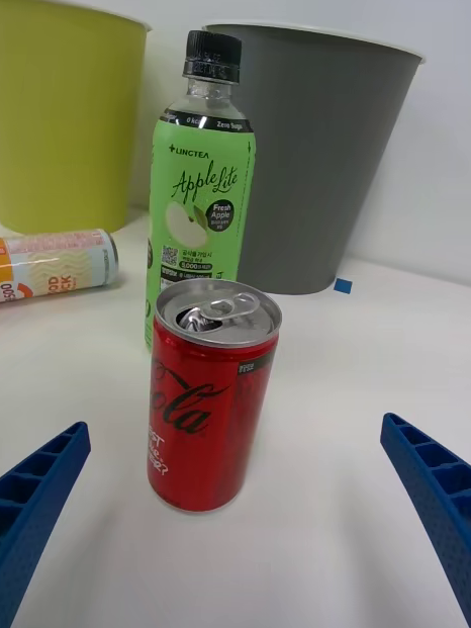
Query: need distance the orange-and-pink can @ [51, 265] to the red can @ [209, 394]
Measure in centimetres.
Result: 23.4 cm
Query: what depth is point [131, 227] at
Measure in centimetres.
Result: 52.6 cm
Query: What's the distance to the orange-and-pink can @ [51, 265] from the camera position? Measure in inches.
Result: 12.8 in
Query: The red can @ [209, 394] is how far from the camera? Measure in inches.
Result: 6.0 in
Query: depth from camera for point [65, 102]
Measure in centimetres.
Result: 39.1 cm
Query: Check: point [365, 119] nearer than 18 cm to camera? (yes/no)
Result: no
